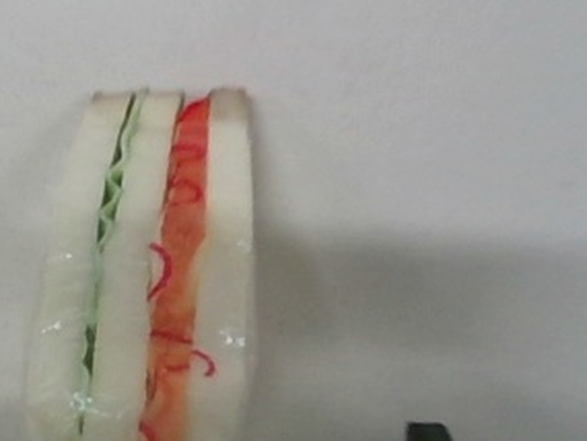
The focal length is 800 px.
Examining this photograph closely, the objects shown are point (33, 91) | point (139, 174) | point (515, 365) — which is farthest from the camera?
point (515, 365)

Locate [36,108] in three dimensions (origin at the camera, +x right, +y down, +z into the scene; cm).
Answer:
(-7.6, -3.3, 22.9)

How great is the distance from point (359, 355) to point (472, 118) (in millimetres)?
79

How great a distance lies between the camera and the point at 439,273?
0.246 metres

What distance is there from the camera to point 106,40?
227 mm

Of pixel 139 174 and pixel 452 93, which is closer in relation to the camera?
pixel 139 174

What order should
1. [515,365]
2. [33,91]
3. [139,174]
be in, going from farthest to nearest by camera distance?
1. [515,365]
2. [33,91]
3. [139,174]

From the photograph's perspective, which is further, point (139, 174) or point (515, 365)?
point (515, 365)

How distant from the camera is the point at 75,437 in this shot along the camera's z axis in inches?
6.56

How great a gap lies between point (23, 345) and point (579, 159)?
0.579 ft

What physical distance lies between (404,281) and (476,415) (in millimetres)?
49

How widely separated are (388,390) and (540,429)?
5.0 centimetres

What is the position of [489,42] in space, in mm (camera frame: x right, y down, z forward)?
(57, -52, 236)

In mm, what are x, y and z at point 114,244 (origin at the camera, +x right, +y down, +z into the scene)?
(-42, 5, 185)

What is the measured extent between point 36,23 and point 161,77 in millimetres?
39

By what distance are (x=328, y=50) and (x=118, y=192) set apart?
7.8 centimetres

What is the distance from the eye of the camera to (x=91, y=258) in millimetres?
184

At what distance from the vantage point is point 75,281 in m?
0.182

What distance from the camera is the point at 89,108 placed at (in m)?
0.227

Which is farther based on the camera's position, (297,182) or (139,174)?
(297,182)

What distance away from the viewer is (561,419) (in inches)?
10.14

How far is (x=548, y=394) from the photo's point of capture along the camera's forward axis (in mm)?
256

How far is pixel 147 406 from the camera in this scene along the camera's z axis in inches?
6.71
